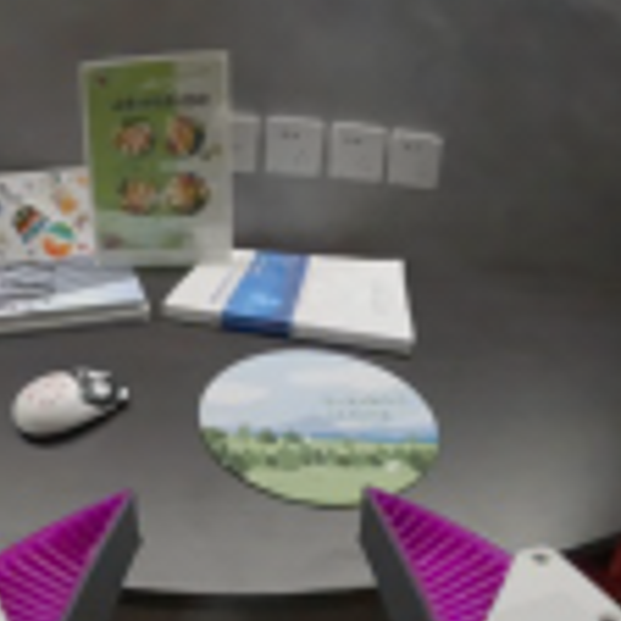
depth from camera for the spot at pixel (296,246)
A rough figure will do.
Estimated at 0.81 meters.

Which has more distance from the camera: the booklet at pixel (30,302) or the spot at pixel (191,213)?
That would be the spot at pixel (191,213).

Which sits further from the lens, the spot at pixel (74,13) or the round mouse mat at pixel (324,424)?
The spot at pixel (74,13) is deeper.

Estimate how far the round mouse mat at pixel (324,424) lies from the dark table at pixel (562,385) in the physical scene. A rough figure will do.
0.32 meters or so.

